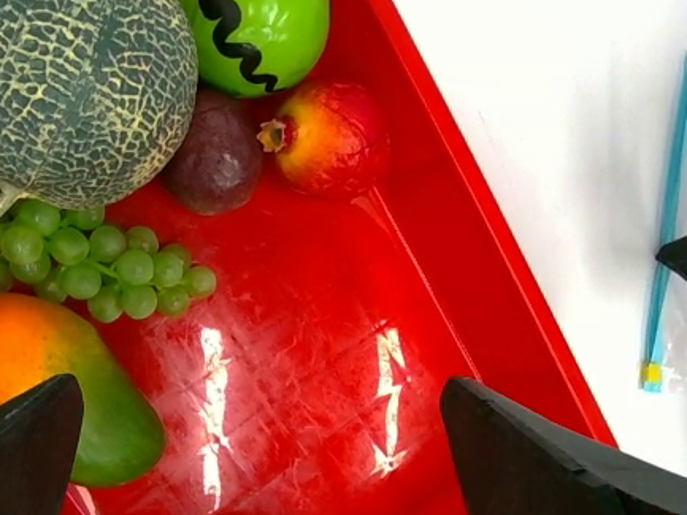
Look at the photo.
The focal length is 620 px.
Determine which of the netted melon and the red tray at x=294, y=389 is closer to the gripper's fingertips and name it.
netted melon
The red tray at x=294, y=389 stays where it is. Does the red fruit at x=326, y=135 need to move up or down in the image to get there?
down
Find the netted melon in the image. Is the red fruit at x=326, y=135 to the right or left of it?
right
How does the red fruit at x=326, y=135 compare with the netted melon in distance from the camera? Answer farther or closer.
farther
